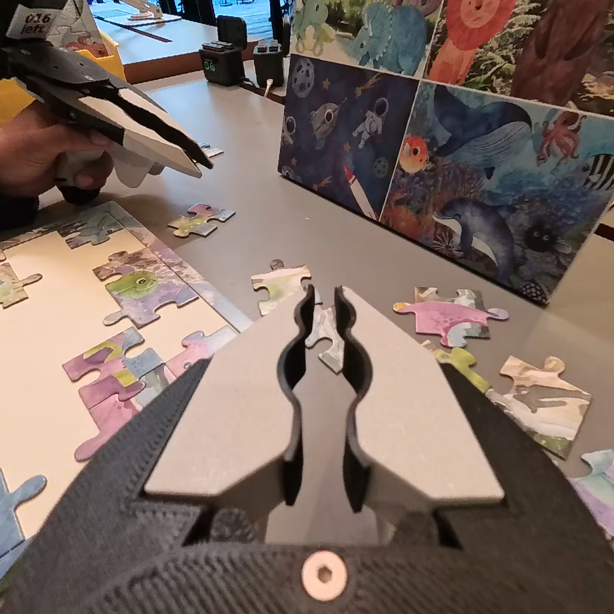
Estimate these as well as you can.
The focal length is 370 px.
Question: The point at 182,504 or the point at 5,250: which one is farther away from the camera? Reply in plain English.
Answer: Of the point at 182,504 and the point at 5,250, the more distant from the viewpoint is the point at 5,250.

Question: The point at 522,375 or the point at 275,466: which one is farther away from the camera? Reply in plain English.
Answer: Of the point at 522,375 and the point at 275,466, the more distant from the viewpoint is the point at 522,375.

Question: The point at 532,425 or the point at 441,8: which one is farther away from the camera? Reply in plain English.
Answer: Of the point at 532,425 and the point at 441,8, the more distant from the viewpoint is the point at 441,8.

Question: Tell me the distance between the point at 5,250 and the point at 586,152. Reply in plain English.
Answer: The distance of the point at 5,250 from the point at 586,152 is about 17.9 inches.

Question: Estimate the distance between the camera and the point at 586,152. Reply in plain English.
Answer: The camera sees the point at 586,152 at a depth of 8.2 inches.

